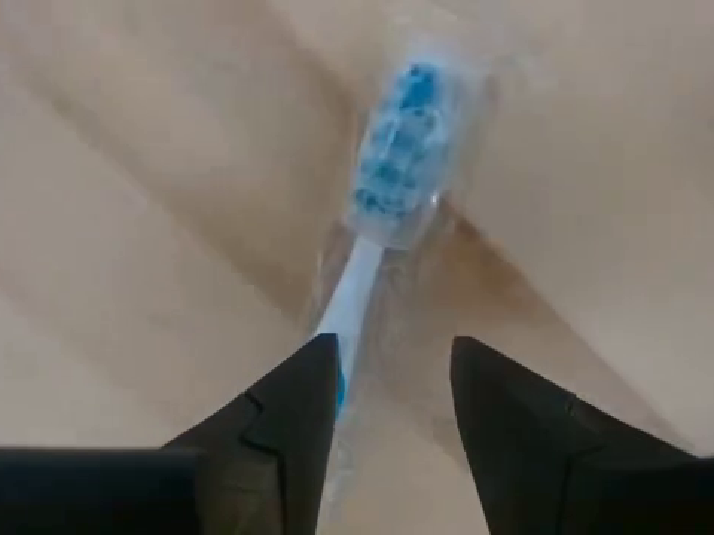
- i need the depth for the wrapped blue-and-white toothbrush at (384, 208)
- ~105mm
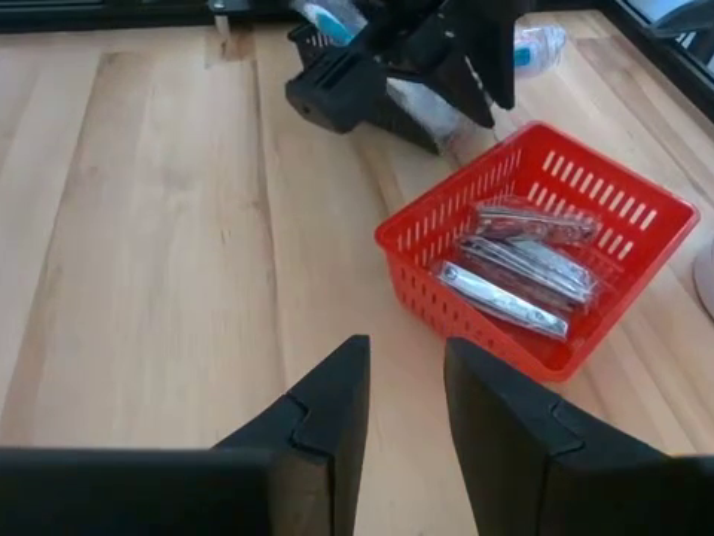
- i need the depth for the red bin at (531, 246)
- ~296mm
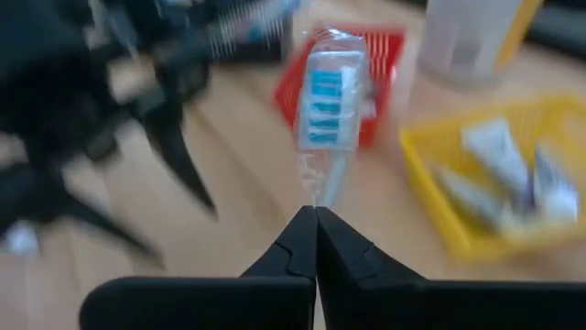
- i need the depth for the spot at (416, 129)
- ~247mm
